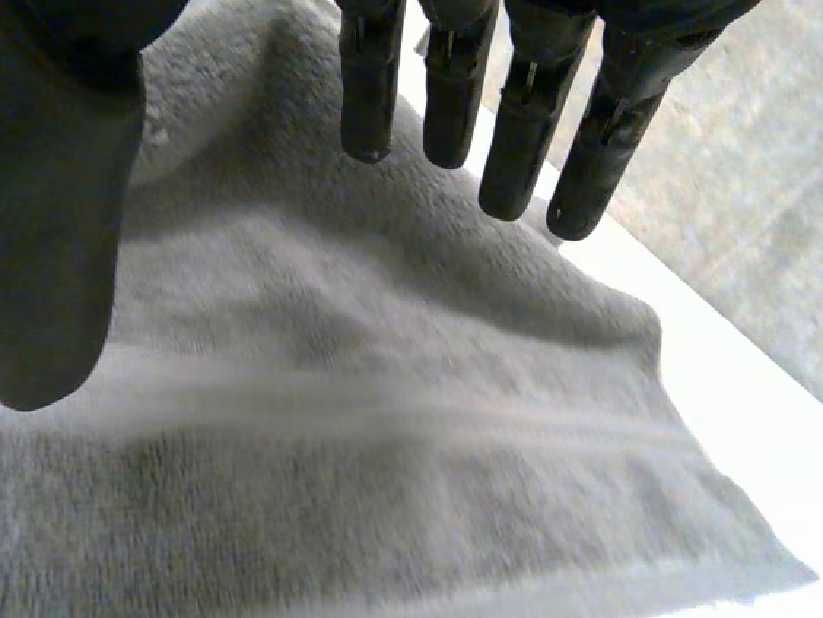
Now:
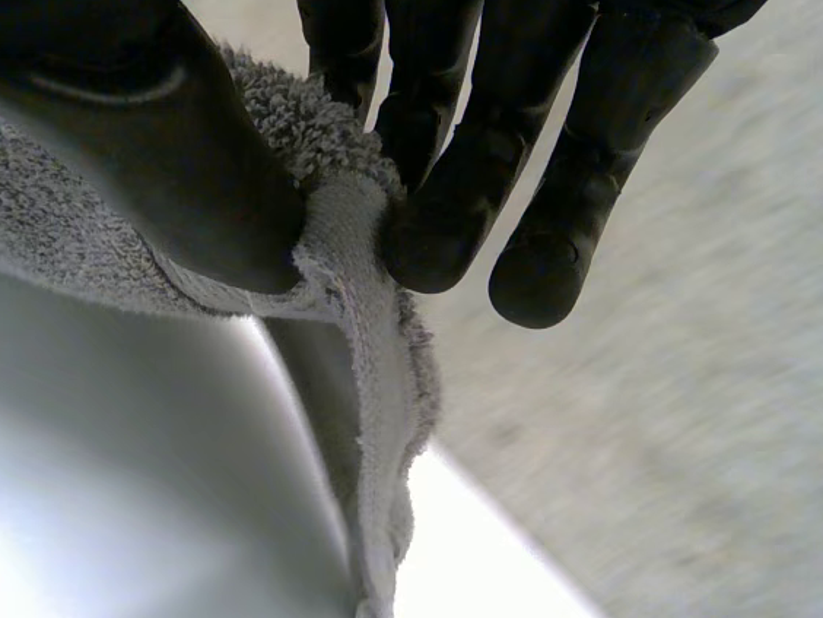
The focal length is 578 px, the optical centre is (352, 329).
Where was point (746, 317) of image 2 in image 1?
out of view
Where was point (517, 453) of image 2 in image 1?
out of view
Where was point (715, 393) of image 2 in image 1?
out of view
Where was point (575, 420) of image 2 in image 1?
out of view
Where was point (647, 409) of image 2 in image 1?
out of view
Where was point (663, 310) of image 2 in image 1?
out of view
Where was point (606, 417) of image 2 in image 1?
out of view
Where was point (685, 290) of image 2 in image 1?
out of view
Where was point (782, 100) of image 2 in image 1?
out of view
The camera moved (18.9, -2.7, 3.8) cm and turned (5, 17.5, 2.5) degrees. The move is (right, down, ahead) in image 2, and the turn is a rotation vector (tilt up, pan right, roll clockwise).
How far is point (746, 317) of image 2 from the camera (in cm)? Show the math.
In image 1: out of view, so can't triangulate
Estimated depth ≈ 51.7 cm
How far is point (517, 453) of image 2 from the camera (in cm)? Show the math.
In image 1: out of view, so can't triangulate
Estimated depth ≈ 62.1 cm
